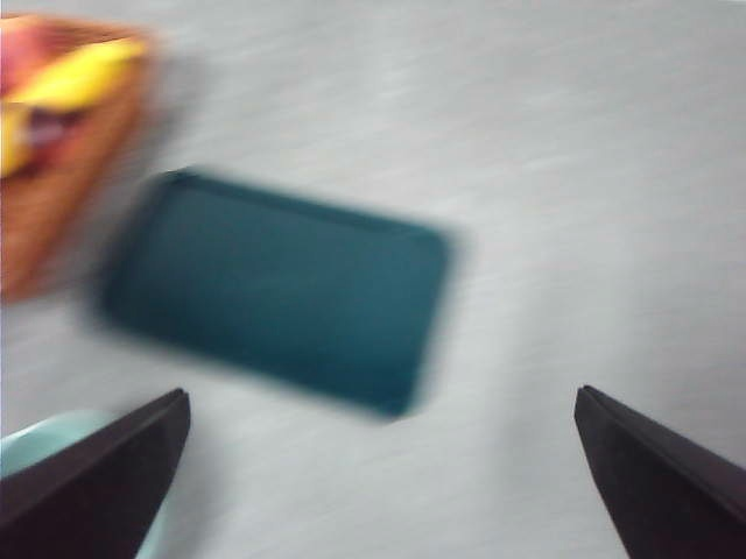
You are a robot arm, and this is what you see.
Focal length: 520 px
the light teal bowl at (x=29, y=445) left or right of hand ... left
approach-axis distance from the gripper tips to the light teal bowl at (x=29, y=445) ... 7.1 in
